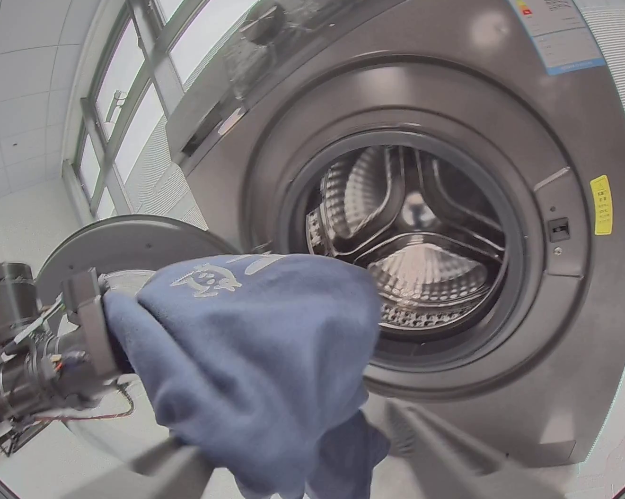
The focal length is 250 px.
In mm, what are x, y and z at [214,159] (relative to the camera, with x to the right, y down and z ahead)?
(-152, -142, 360)

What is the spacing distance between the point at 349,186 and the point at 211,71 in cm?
39.3

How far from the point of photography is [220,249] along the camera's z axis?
0.351 m

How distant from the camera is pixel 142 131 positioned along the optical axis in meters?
1.694

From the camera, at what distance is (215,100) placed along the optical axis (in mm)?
304

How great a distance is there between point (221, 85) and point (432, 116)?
0.880ft

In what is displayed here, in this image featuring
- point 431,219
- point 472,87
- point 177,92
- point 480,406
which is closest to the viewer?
point 472,87

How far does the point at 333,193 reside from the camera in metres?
0.624

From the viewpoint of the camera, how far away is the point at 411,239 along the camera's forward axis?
543 mm

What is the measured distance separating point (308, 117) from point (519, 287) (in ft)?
0.974

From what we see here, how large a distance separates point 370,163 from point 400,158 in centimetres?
7.3

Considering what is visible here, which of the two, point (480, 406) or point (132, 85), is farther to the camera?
point (132, 85)

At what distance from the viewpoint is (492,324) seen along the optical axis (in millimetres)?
237

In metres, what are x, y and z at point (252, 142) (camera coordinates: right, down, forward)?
(-0.079, -0.144, 0.313)

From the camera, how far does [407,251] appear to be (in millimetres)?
563

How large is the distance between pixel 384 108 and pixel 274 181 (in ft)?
0.553

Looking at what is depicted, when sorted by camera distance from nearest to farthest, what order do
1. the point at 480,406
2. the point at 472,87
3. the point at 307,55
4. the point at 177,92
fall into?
the point at 472,87, the point at 307,55, the point at 480,406, the point at 177,92

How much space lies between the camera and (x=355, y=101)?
238 millimetres

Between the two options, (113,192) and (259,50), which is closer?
(259,50)

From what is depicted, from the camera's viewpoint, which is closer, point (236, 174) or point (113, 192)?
point (236, 174)

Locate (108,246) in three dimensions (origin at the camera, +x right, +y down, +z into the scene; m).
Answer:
(-0.289, -0.011, 0.288)

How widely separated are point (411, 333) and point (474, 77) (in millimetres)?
346

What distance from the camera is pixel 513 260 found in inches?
8.15
